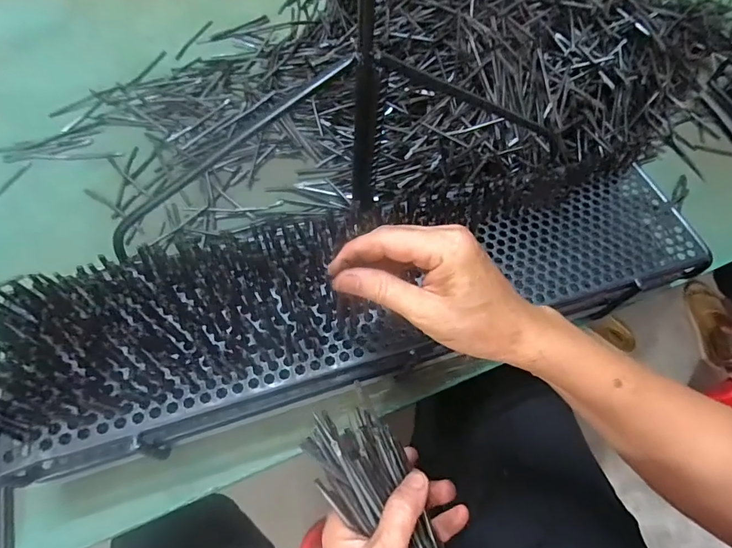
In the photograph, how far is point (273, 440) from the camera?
0.382 meters

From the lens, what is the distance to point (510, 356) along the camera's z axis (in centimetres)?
25.0

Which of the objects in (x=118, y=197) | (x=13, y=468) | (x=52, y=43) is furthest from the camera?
(x=52, y=43)

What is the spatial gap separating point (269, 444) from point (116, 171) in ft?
1.224

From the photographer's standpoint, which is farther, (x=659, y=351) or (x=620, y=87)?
(x=659, y=351)

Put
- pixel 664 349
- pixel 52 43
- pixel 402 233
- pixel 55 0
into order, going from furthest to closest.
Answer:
pixel 664 349, pixel 55 0, pixel 52 43, pixel 402 233

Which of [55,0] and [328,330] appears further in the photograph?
[55,0]

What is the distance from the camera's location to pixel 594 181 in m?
0.435

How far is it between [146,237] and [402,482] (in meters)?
0.380

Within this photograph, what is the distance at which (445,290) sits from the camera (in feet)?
0.803

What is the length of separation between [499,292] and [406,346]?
0.117 metres

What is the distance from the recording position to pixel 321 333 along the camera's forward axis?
337 millimetres

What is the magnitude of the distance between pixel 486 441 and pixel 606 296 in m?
0.191

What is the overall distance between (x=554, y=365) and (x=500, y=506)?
23.2 cm

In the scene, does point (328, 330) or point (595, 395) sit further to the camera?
point (328, 330)

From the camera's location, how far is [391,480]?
11.16 inches

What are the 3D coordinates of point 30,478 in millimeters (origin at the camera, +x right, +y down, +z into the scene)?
(-244, 149, 310)

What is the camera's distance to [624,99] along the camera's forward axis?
1.781 ft

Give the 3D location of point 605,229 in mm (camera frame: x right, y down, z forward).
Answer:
(231, -43, 405)

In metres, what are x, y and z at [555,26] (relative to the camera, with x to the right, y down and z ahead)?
(0.232, -0.304, 0.515)

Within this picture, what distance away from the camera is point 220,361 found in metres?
0.322

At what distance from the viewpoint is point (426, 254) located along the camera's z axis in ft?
0.796

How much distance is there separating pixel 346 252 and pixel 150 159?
0.388m
